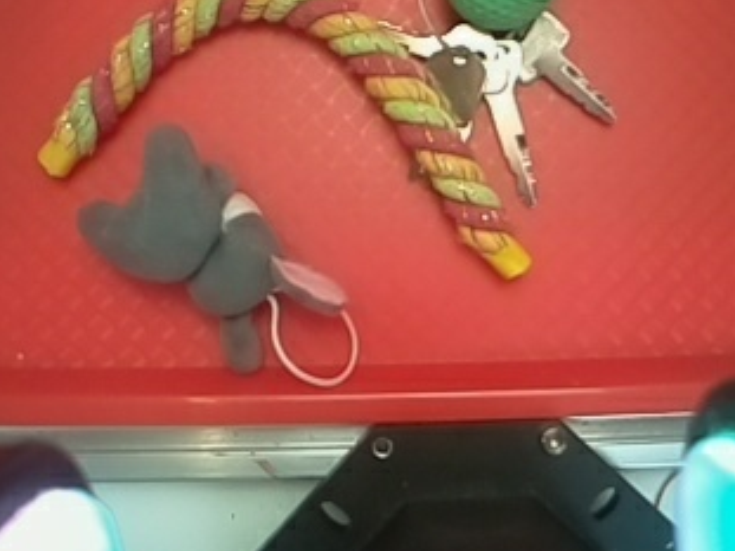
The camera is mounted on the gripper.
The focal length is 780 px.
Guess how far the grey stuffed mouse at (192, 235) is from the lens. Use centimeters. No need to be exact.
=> 25
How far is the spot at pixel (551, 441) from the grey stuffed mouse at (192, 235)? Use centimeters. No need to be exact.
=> 13
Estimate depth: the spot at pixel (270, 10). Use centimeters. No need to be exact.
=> 27
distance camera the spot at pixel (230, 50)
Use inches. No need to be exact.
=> 11
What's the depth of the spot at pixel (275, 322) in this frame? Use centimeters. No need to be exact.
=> 28
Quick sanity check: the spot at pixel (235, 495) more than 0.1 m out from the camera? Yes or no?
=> yes
